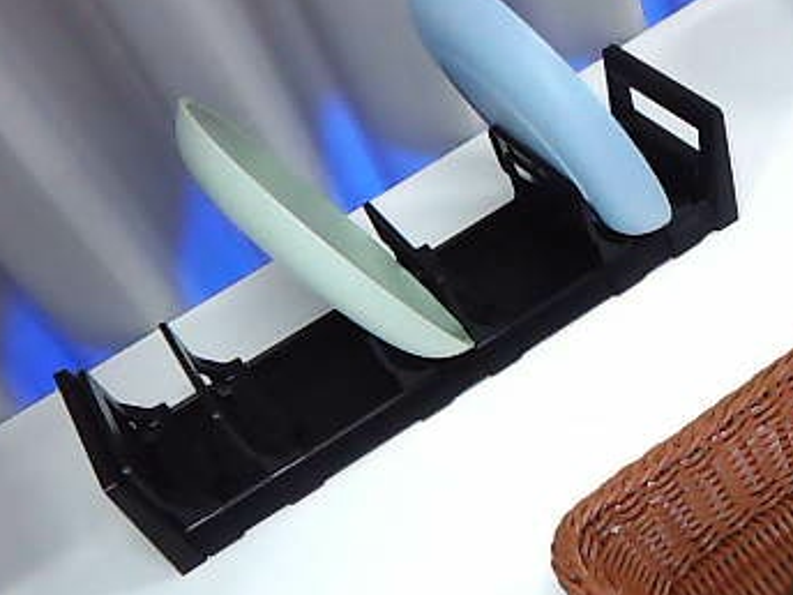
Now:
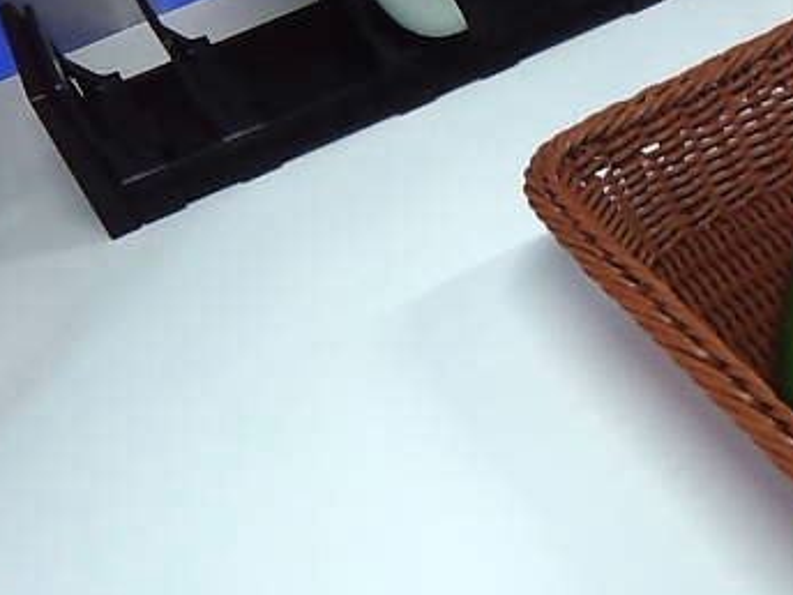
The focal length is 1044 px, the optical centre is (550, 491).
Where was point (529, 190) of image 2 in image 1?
[556, 569]
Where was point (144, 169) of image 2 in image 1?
[204, 514]
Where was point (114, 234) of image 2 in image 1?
[182, 569]
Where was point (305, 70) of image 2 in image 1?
[334, 389]
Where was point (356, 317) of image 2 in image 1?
out of view
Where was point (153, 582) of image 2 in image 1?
out of view
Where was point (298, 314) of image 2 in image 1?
out of view
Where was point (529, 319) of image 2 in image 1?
out of view
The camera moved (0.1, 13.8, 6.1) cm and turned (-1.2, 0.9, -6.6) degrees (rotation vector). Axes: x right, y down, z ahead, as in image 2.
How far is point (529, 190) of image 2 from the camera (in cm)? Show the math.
Match in image 1: (556, 569)
Lens distortion: small
Corrected for the turn = (556, 569) rotated by (1.2, -0.9, 6.6) degrees = (532, 546)
Disparity in y = 546 - 190 = 356 px
Pixels from centre = 546 - 491 = 55 px
Depth = (focal length × move down - pixels from centre × move ahead) / disparity = (1044 × 13.8 - 55 × 6.1) / 356 = (14407.2 - 335.5) / 356 = 14071.7 / 356 = 39.5 cm
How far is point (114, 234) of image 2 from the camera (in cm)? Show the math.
Match in image 1: (182, 569)
Lens distortion: small
Corrected for the turn = (182, 569) rotated by (1.2, -0.9, 6.6) degrees = (159, 504)
Disparity in y = 504 - 234 = 270 px
Pixels from centre = 504 - 491 = 13 px
Depth = (focal length × move down - pixels from centre × move ahead) / disparity = (1044 × 13.8 - 13 × 6.1) / 270 = (14407.2 - 79.3) / 270 = 14327.9 / 270 = 53.1 cm
